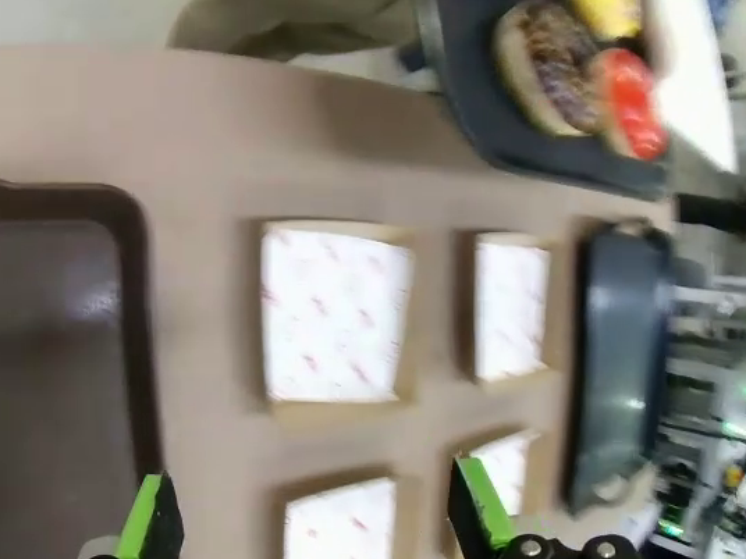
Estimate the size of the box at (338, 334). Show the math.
Real size: about 16.3 cm
Endpoints: (337, 221), (340, 421)
Apparent size = sqrt((340 - 337)^2 + (421 - 221)^2) = 200 px
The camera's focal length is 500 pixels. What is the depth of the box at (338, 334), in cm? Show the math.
Distance = focal length * real size / apparent size = 500 * 16.3 / 200 = 40.8 cm
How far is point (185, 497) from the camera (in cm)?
35.1
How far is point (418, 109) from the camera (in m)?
0.43
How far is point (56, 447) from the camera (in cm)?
29.6
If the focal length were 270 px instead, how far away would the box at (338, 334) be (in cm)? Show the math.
Distance = focal length * real size / apparent size = 270 * 16.3 / 200 = 22.0 cm
